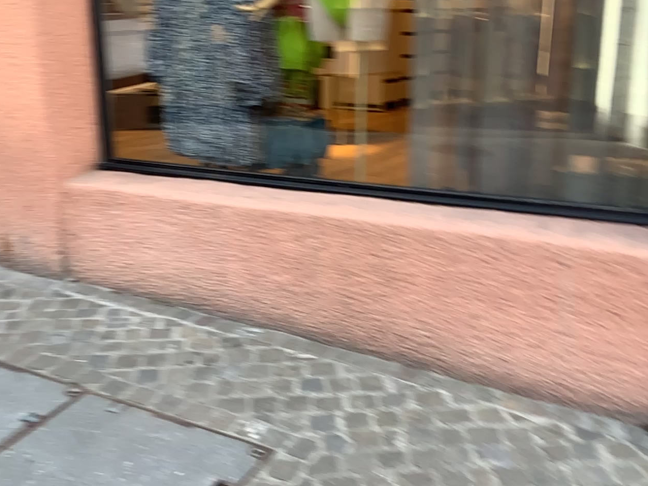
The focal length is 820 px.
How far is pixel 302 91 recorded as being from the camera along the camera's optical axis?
398 cm

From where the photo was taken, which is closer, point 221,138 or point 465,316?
point 465,316

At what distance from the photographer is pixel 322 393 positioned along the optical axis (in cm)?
266

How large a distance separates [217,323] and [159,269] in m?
0.36

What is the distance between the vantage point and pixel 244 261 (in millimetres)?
3082

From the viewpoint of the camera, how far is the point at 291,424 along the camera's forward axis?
2.49 m

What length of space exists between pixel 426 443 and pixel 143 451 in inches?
32.3

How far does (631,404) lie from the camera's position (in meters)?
2.54

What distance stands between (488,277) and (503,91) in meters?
0.70

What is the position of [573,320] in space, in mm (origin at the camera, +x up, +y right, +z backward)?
(-237, 769, -2566)

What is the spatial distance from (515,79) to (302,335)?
3.89 ft

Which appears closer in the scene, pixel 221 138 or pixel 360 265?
pixel 360 265

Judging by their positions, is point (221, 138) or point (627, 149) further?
point (221, 138)

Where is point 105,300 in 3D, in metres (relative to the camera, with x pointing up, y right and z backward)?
(-0.23, -0.89, -3.32)

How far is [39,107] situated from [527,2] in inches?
75.5

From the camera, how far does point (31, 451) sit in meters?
2.34

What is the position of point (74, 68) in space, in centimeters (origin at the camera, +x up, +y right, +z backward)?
(72, -103, -333)

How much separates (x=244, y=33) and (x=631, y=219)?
181 cm

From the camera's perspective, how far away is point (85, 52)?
11.1 ft

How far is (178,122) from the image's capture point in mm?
3691

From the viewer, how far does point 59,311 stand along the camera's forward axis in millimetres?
3200
